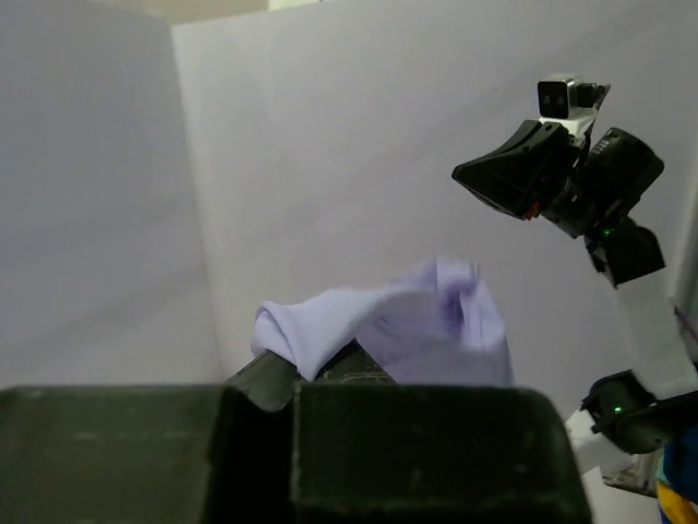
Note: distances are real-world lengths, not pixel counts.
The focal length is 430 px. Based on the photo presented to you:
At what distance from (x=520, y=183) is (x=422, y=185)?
17.34 inches

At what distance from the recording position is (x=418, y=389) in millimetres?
34

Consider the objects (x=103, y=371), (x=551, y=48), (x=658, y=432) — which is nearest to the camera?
(x=658, y=432)

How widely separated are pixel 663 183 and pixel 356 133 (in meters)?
0.557

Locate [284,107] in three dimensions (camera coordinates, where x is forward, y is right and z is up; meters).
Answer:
(0.931, -0.124, 0.346)

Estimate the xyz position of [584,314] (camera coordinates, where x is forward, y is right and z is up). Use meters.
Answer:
(0.822, 0.471, -0.094)

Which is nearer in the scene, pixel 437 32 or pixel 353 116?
pixel 437 32

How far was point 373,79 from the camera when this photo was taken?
84.1cm

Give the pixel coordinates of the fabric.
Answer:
(404, 328)

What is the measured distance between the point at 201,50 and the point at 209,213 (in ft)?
1.240

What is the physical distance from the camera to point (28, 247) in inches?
29.21

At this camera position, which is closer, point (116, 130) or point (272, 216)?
point (116, 130)

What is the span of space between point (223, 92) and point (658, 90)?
842 mm

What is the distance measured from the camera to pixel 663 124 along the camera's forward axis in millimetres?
687

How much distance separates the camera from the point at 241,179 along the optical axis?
1028mm

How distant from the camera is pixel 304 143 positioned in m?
0.936

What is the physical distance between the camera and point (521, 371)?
90.1cm

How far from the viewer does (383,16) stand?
2.622 feet
